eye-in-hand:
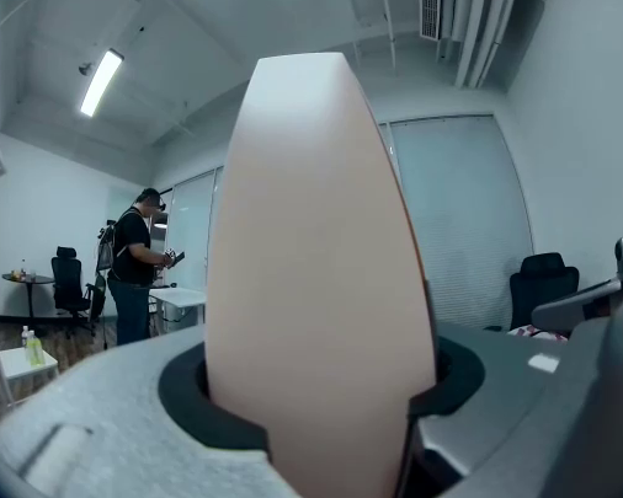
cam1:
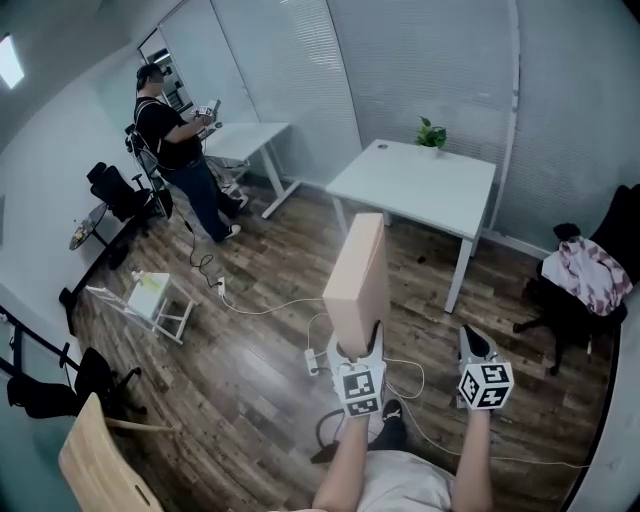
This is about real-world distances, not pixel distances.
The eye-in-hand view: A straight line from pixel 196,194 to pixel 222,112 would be 1.42 m long.
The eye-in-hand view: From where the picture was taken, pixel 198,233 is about 2.25 m away.
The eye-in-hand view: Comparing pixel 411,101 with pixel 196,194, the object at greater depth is pixel 196,194.
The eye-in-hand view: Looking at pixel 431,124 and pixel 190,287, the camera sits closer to pixel 431,124.
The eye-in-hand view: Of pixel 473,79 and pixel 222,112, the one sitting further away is pixel 222,112.
